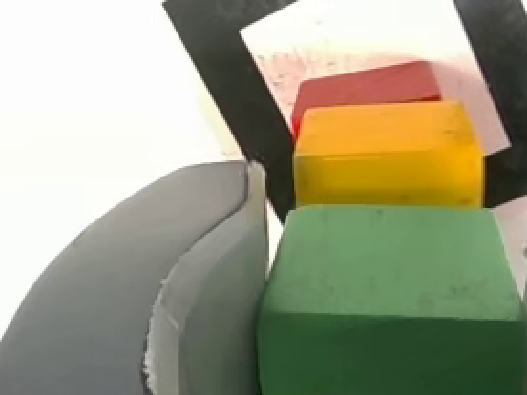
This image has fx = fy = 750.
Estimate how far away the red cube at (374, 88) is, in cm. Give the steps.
Real size ≈ 4.4 cm
Edge pixels: (292, 113), (433, 72)
Apparent size = √((433 − 292)² + (113 − 72)²) = 147 px
Depth = focal length × real size / apparent size = 750 × 4.4 / 147 = 22.4 cm
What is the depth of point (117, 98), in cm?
24.7
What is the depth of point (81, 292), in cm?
8.9
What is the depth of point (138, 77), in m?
0.24
